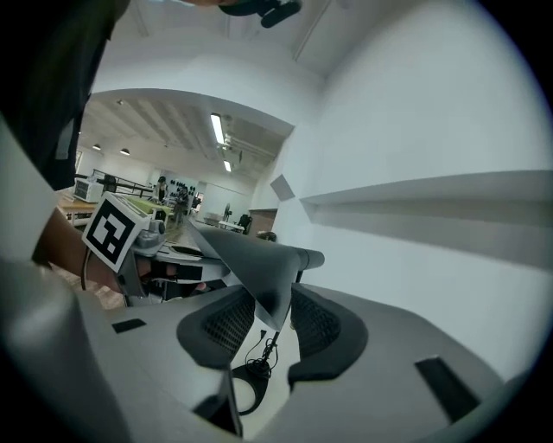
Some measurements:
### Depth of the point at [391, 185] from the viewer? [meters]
0.341

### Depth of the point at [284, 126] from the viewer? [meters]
1.061

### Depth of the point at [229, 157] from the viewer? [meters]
3.891

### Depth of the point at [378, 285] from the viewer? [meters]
0.398

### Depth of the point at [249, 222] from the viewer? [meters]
5.168

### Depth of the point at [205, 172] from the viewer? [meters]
5.040

